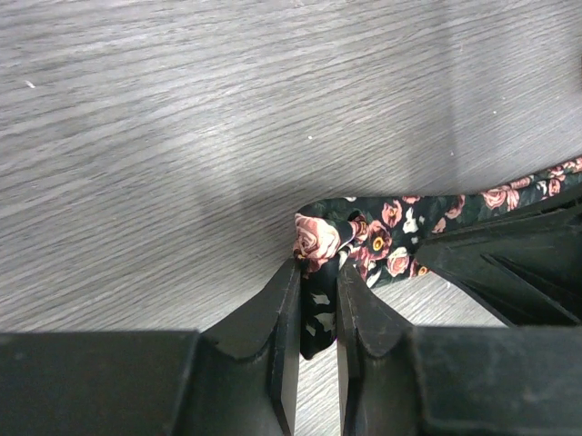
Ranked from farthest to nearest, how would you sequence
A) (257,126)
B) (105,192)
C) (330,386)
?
(330,386), (257,126), (105,192)

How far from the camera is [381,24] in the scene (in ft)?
0.57

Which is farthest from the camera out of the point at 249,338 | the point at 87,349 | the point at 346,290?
the point at 346,290

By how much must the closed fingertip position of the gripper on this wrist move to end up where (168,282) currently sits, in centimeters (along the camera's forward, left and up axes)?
(0.3, 5.5, -0.6)

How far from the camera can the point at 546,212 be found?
17.0cm

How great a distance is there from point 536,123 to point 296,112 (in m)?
0.20

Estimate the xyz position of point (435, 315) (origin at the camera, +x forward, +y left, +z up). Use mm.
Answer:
(250, -95, -64)

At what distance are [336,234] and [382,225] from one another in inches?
2.57

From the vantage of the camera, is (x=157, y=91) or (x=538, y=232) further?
(x=538, y=232)

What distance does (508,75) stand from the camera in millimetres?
231

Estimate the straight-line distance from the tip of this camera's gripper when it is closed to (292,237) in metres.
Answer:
0.03

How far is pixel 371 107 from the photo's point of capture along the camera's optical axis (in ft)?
0.60

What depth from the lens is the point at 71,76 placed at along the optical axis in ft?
0.40

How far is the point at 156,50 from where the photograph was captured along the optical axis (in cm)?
13.1

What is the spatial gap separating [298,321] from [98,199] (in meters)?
0.08

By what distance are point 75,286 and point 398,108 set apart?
6.17 inches

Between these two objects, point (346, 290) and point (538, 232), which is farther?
point (538, 232)

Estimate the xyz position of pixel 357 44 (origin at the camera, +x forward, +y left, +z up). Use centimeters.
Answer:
(17.0, -3.0, 7.7)

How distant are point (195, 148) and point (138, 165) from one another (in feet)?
0.07

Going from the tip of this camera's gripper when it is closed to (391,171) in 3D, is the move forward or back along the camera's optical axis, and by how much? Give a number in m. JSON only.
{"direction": "forward", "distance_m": 0.050}

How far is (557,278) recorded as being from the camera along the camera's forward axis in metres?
0.16

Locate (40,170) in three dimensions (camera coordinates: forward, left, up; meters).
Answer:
(0.123, 0.075, 0.014)

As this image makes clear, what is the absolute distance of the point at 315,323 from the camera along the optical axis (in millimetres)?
131

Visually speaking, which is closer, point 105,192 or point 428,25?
point 105,192

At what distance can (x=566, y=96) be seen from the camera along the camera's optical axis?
27.3 centimetres

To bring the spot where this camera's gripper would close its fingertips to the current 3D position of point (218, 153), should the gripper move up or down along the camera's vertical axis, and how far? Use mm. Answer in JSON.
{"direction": "up", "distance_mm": 43}

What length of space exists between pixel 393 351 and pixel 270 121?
0.13m
